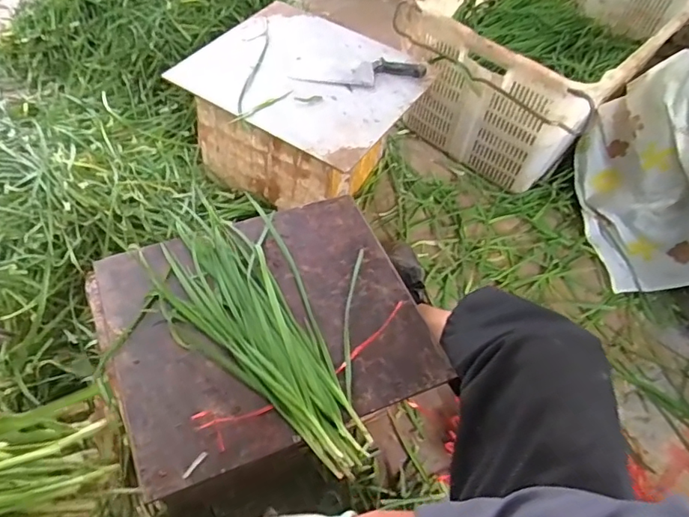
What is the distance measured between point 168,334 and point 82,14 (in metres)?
1.081

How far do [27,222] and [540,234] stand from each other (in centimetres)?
114.7

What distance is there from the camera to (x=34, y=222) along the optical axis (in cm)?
99.6

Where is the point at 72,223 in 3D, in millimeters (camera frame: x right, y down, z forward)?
(-563, -72, 1031)

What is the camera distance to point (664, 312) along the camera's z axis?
3.994 ft

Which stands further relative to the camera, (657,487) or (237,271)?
(657,487)

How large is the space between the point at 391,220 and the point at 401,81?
341 millimetres

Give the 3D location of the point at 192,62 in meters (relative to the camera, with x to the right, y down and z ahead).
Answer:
(-0.327, -0.421, 1.080)

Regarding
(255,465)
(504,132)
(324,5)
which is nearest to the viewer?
(255,465)

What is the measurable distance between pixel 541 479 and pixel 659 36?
97.1cm

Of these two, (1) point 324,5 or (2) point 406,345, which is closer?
(2) point 406,345

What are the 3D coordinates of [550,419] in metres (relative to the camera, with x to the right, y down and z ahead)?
(0.213, 0.167, 0.554)

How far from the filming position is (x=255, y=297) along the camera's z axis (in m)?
0.760

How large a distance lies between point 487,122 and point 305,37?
45.7 centimetres

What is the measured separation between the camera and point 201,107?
1.081 m

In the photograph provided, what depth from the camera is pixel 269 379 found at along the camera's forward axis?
69.2 cm

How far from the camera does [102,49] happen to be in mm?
1346

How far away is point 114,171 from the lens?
1.145 meters

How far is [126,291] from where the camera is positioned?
2.446 ft

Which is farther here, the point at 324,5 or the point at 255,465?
the point at 324,5

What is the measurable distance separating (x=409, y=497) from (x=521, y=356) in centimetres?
43.5

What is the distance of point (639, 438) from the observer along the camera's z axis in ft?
3.458

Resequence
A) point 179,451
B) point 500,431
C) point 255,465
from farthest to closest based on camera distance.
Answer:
point 255,465
point 179,451
point 500,431
